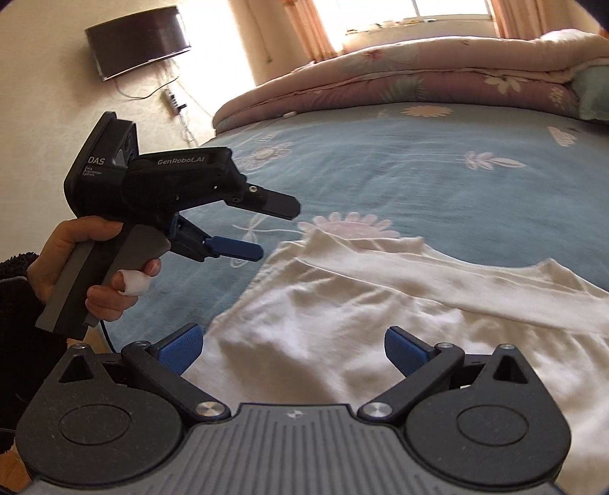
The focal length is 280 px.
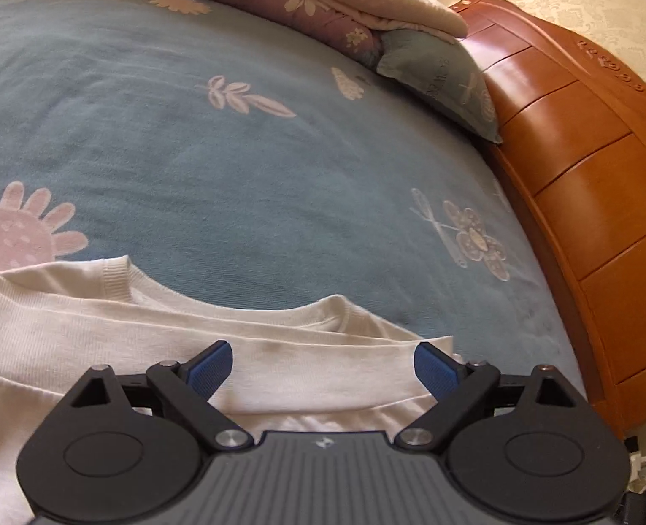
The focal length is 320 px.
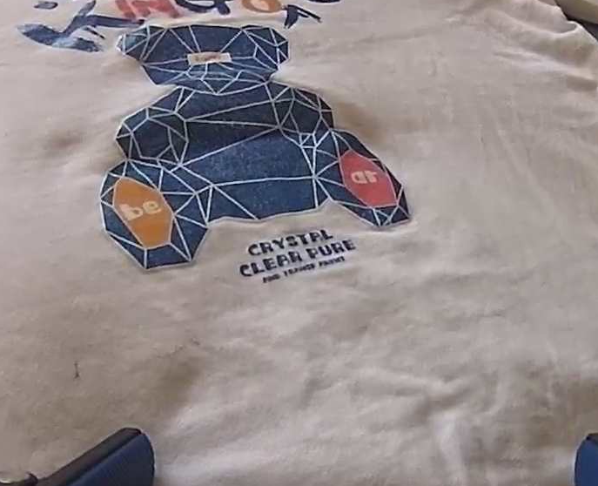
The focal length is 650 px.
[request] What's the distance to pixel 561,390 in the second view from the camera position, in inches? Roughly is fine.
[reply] 3 in
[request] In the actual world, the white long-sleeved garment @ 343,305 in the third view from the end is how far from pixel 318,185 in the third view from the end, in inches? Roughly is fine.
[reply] 11 in
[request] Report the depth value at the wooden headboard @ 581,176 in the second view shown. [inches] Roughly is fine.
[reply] 23 in
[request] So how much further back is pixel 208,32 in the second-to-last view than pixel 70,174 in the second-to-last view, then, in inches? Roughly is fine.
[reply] 9 in
